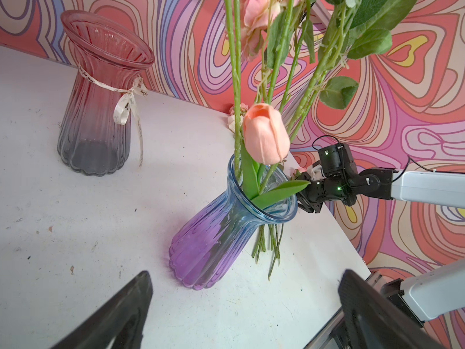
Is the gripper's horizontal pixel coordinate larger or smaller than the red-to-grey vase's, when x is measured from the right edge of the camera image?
Smaller
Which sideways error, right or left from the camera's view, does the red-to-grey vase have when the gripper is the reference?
Left
